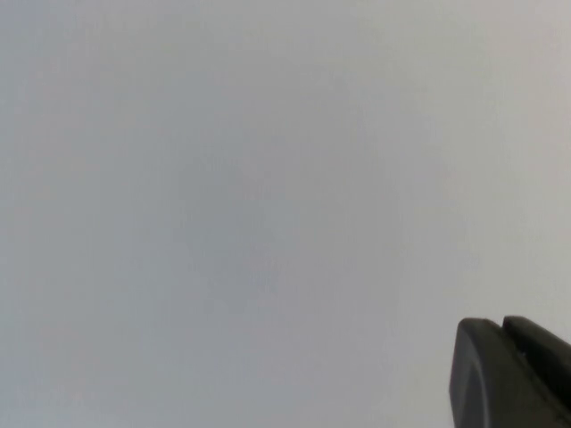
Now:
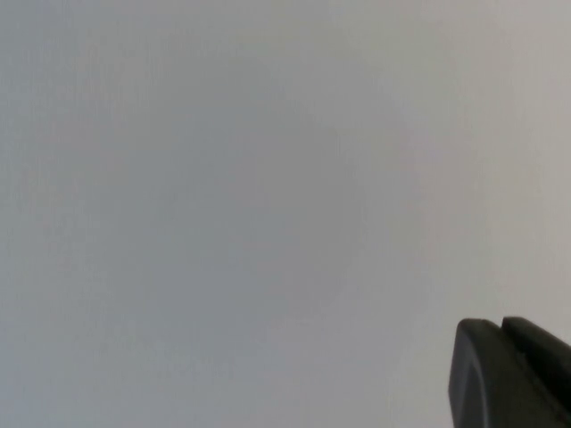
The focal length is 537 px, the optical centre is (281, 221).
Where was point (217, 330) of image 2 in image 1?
[215, 159]
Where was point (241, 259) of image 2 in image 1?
[238, 79]
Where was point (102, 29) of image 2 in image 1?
out of view
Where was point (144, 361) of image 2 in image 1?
[139, 193]
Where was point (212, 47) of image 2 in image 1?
out of view
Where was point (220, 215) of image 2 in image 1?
[214, 27]
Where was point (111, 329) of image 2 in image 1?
[101, 159]
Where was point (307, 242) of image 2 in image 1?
[311, 58]
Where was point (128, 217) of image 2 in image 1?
[112, 30]
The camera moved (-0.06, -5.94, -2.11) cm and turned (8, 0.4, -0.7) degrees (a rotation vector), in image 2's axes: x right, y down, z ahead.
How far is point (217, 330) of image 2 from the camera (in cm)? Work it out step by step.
In image 1: (215, 159)
Lens distortion: small
Corrected for the turn = (215, 159) rotated by (-8, -0.4, 0.7) degrees = (212, 233)
Disparity in y = 233 - 330 = -97 px
Pixels from centre = 233 - 221 = 12 px
Depth = (focal length * move down - pixels from centre * move ahead) / disparity = (537 * (-5.94) - 12 * (-2.11)) / (-97) = (-3189.78 - (-25.32)) / (-97) = -3164.46 / (-97) = 32.6 cm
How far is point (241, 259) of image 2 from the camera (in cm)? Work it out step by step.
In image 1: (238, 79)
Lens distortion: small
Corrected for the turn = (238, 79) rotated by (-8, -0.4, 0.7) degrees = (237, 156)
Disparity in y = 156 - 259 = -103 px
Pixels from centre = 156 - 221 = -65 px
Depth = (focal length * move down - pixels from centre * move ahead) / disparity = (537 * (-5.94) - (-65) * (-2.11)) / (-103) = (-3189.78 - 137.15) / (-103) = -3326.93 / (-103) = 32.3 cm
